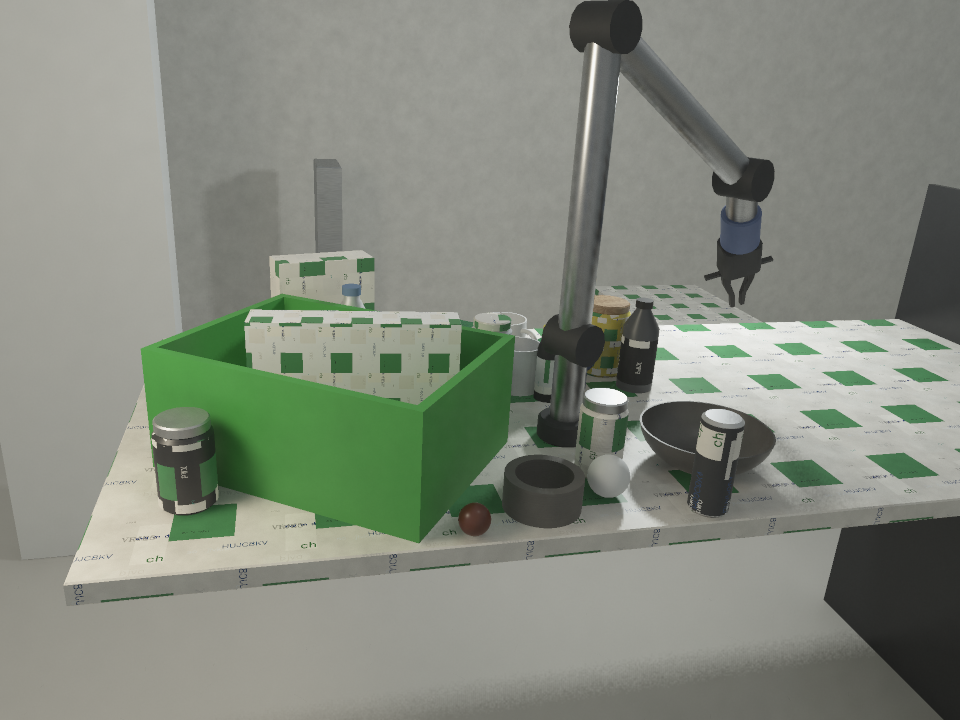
**Would you say the jar seen at (185,460) is behind the bottle seen at (638,349), depth-wise, from the camera's view? Return a boolean.**
False

**Would you say the spot at (751,511) is behind the spot at (509,717), depth-wise, from the camera's view? Return a boolean.**
False

**Would you say the spot at (747,276) is behind the spot at (169,371), depth-wise, from the camera's view? Return a boolean.**
True

**Would you say the spot at (386,341) is behind the spot at (929,567), depth-wise, from the camera's view? Return a boolean.**
False

